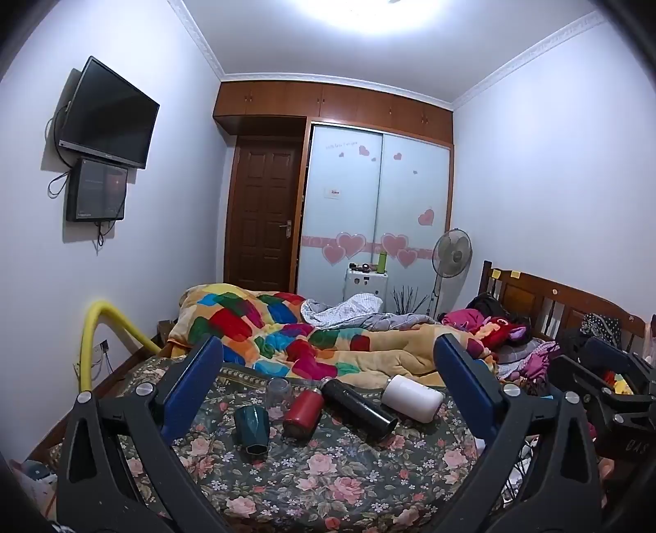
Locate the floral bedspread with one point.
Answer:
(328, 484)

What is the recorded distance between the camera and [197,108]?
1.741 m

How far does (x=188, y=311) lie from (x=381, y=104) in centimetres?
249.6

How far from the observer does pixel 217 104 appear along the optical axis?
2079 millimetres

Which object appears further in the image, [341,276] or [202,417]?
[341,276]

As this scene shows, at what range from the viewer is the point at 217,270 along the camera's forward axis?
3.001 m

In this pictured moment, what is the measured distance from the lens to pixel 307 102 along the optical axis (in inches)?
84.52

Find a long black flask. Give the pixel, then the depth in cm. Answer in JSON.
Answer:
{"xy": [357, 408], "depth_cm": 47.6}

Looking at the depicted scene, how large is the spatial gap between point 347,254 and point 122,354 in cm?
210.4

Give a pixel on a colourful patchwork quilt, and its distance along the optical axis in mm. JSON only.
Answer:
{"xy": [287, 331], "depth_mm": 1088}

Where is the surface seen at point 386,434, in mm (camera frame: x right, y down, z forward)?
(124, 363, 438)

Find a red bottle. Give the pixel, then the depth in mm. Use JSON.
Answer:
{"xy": [302, 412], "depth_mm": 449}

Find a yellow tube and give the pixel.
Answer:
(87, 336)

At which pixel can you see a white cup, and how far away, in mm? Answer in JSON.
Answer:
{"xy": [413, 397], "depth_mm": 490}

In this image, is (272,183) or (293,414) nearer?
(293,414)

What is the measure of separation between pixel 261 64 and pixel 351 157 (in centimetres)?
135.5

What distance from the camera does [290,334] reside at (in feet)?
3.498

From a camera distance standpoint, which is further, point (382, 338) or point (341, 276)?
point (341, 276)

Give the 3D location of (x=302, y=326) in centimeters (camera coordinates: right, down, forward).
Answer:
(-11.8, 28.6, 112.4)

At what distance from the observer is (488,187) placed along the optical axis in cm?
173.1

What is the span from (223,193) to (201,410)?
2845 millimetres

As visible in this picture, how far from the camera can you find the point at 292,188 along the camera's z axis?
9.514 ft

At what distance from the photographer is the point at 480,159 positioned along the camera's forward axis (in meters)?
1.816
